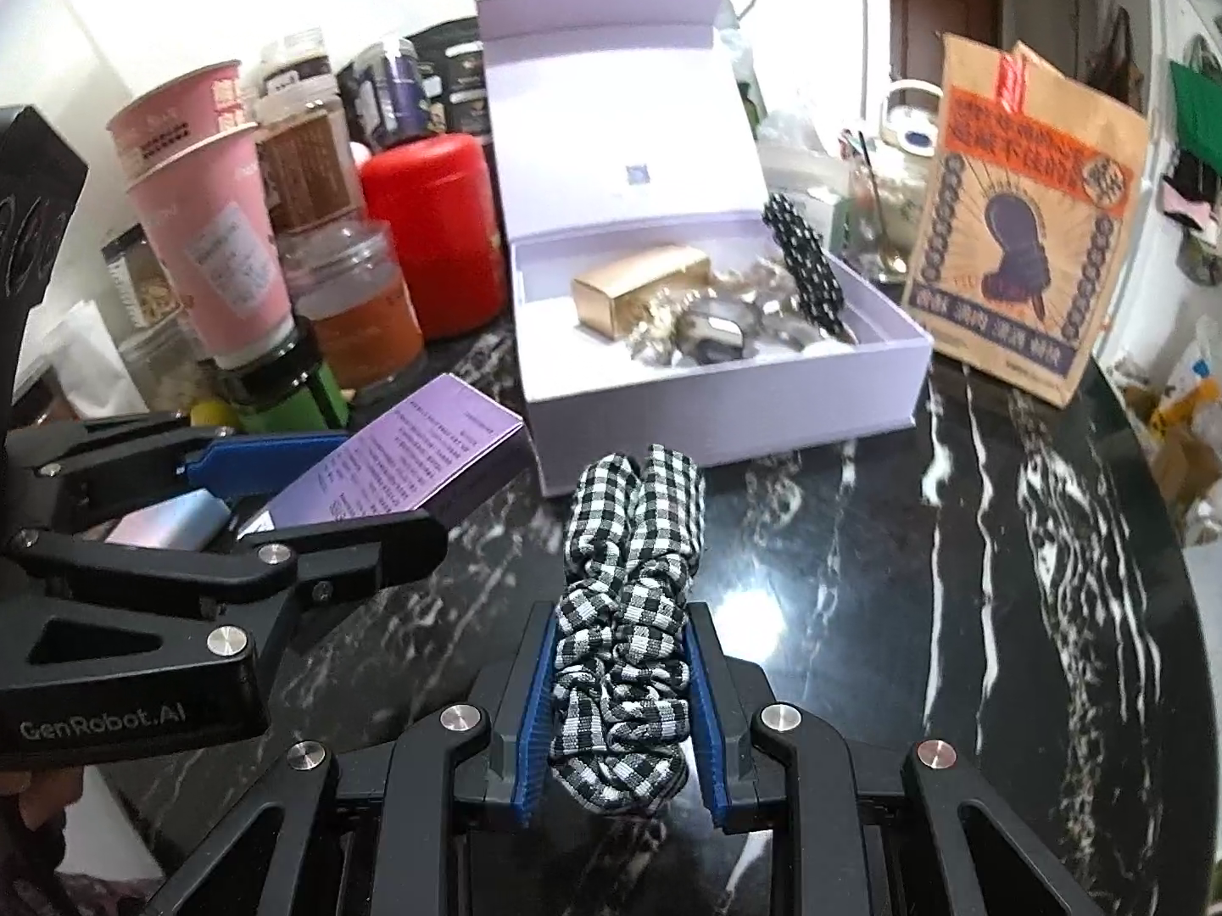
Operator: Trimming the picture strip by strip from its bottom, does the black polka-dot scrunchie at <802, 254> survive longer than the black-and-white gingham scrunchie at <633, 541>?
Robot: yes
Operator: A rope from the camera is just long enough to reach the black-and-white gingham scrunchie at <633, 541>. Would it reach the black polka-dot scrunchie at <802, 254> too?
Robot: no
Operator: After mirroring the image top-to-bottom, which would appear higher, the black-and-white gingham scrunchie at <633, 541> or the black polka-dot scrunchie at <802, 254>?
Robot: the black-and-white gingham scrunchie
